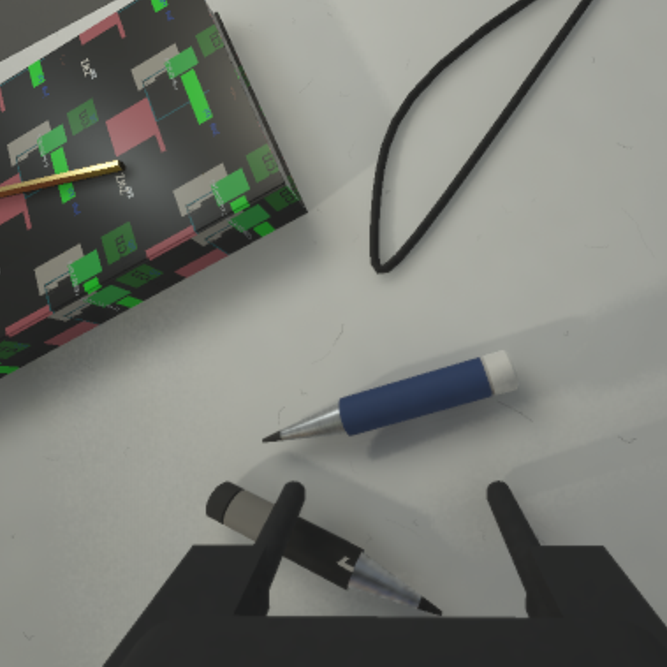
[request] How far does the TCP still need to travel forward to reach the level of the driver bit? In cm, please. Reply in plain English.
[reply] Estimated 5 cm.
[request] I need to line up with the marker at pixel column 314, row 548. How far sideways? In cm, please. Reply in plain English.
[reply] Around 3 cm to the left.
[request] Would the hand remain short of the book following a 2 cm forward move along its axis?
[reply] Yes.
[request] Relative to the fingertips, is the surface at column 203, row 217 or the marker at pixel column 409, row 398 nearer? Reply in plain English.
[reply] The closer one is the marker at pixel column 409, row 398.
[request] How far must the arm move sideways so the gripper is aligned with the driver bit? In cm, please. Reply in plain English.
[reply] It comes to 15 cm to the left.
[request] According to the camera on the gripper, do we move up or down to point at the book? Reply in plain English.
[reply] It's up.
